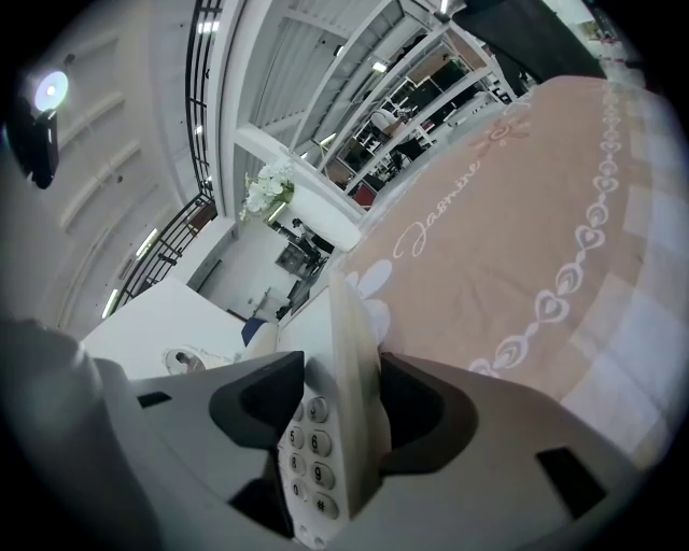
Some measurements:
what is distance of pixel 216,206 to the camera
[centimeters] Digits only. 293
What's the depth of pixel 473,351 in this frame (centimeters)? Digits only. 7
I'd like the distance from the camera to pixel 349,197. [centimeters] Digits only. 197
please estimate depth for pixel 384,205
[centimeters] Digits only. 36
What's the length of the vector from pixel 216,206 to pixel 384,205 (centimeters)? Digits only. 409
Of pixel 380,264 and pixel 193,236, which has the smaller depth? pixel 380,264
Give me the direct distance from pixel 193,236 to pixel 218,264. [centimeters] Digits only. 97
